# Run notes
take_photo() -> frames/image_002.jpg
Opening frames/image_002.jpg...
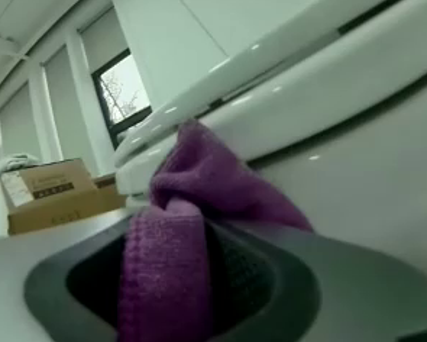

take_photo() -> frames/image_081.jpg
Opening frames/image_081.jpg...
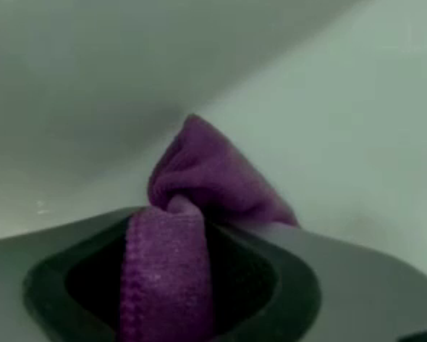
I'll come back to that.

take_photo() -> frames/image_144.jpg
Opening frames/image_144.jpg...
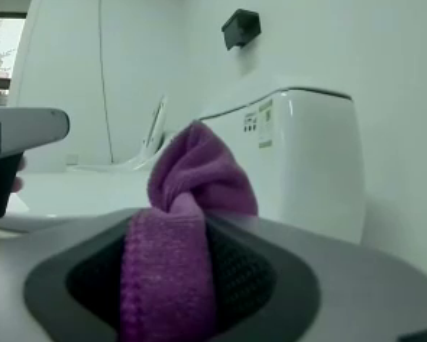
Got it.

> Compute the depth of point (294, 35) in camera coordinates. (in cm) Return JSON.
{"estimate_cm": 63.8}
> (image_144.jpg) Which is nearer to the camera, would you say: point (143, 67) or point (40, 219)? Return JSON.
{"estimate": "point (40, 219)"}
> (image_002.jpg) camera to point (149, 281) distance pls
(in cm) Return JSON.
{"estimate_cm": 8.3}
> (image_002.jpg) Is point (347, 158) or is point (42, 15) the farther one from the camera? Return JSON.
{"estimate": "point (42, 15)"}
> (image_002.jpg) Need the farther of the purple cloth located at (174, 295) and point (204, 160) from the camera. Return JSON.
{"estimate": "point (204, 160)"}
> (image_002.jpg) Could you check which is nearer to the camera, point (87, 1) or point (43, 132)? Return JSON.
{"estimate": "point (87, 1)"}
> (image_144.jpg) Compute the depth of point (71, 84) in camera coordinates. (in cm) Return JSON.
{"estimate_cm": 146.0}
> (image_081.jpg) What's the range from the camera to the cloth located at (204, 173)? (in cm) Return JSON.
{"estimate_cm": 10.9}
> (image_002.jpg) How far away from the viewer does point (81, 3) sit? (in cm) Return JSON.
{"estimate_cm": 186.4}
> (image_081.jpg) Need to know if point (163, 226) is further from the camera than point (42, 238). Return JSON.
{"estimate": true}
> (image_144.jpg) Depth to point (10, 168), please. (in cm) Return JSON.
{"estimate_cm": 10.9}
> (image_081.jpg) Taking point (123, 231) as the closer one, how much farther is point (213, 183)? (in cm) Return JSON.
{"estimate_cm": 2.5}
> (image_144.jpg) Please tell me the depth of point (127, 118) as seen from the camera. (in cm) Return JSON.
{"estimate_cm": 167.2}
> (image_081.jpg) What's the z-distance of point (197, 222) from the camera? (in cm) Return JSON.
{"estimate_cm": 10.1}
